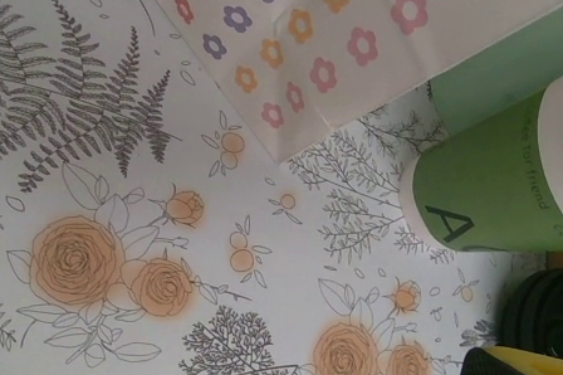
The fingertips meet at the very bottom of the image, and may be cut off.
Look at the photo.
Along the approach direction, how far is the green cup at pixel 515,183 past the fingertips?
0.128 m
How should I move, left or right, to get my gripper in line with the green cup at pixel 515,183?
right
